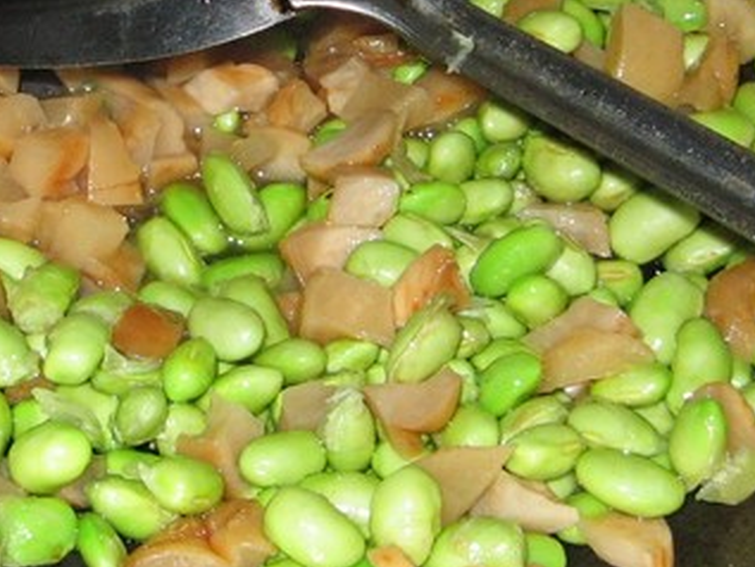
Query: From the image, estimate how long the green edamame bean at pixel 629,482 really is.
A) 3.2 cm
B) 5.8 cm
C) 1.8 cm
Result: C) 1.8 cm
